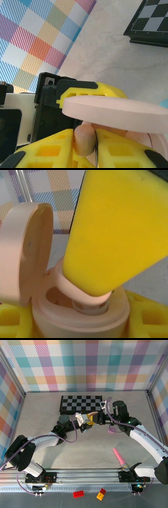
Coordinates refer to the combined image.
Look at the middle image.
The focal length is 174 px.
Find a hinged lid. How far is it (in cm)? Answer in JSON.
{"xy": [20, 256], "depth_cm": 4.9}
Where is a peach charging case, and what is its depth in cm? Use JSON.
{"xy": [86, 316], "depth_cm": 5.4}
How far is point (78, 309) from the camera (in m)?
0.056
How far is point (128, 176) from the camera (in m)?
0.038
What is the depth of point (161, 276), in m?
0.413
